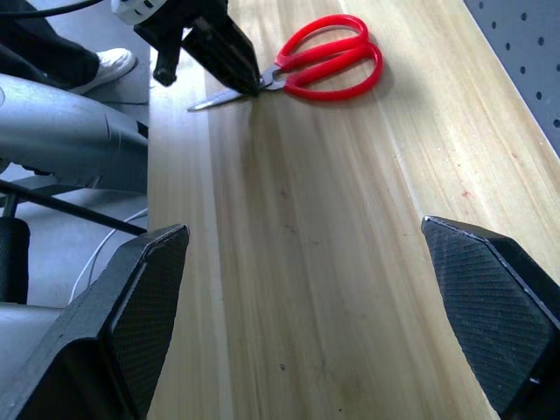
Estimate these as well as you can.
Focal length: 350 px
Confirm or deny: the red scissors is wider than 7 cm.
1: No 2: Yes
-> 2
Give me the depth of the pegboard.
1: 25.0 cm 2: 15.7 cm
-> 1
